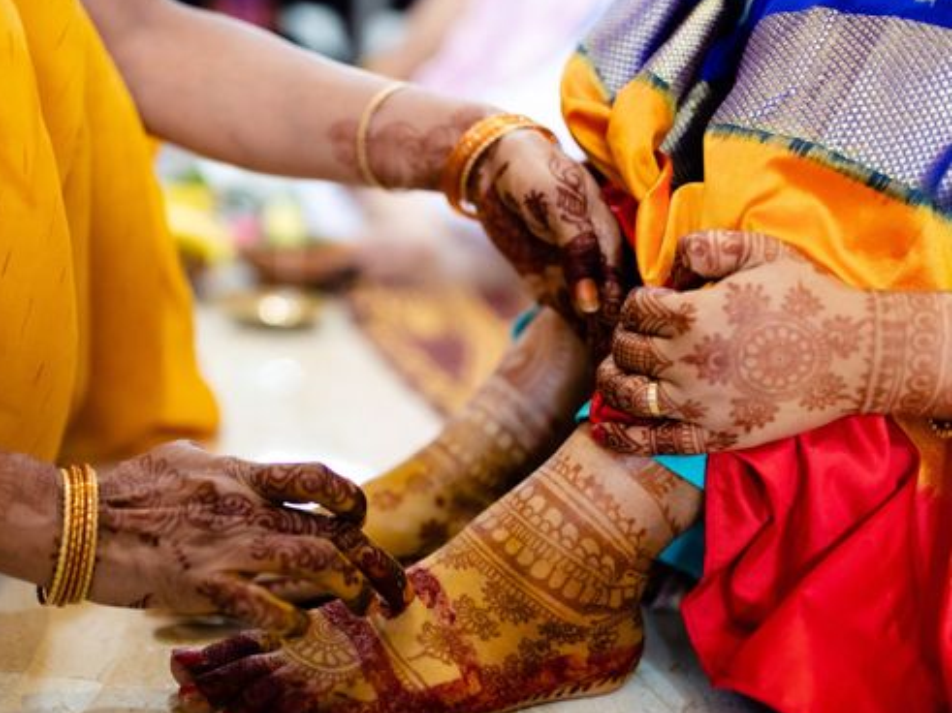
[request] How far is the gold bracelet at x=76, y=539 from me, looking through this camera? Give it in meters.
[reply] 0.869 m
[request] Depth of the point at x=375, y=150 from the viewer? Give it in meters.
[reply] 1.171 m
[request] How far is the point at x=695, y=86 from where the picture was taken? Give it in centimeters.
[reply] 99.6 cm
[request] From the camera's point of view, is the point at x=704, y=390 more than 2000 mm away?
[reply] No
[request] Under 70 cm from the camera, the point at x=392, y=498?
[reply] No
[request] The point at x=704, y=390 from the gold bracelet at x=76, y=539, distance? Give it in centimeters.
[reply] 30.0 cm
